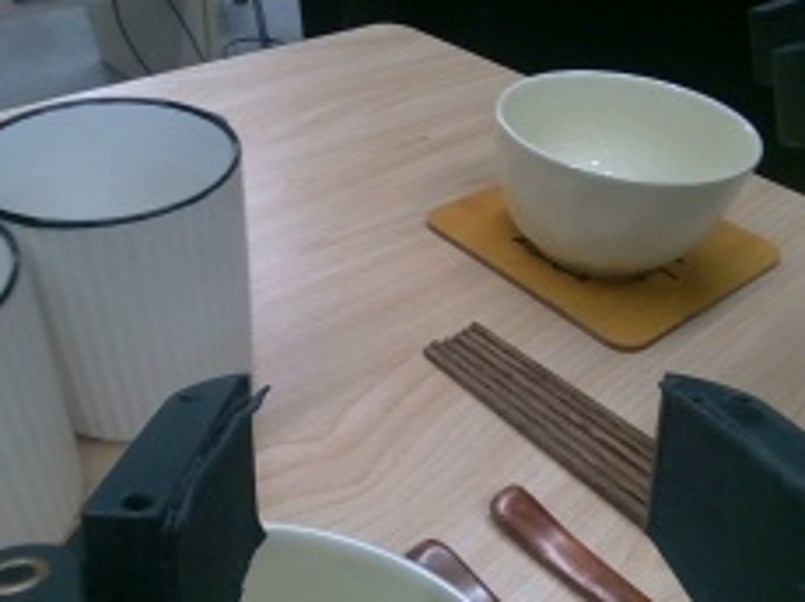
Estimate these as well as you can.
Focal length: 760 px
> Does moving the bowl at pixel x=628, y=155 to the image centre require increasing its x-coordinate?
no
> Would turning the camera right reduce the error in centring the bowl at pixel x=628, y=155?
yes
